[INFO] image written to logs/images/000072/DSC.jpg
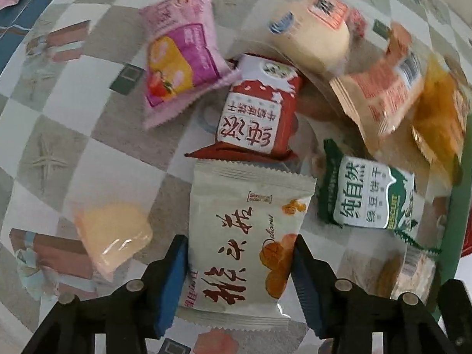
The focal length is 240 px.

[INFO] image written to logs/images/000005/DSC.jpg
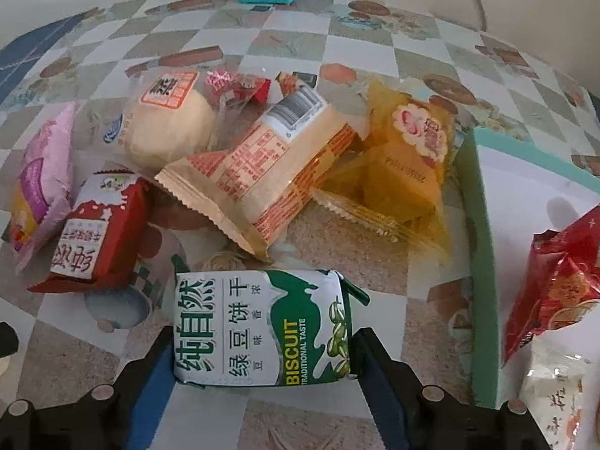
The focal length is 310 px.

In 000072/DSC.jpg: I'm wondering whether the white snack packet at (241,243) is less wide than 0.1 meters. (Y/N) Y
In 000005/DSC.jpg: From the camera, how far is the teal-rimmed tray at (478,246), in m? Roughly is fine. 0.13
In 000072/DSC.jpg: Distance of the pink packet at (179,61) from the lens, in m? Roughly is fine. 0.12
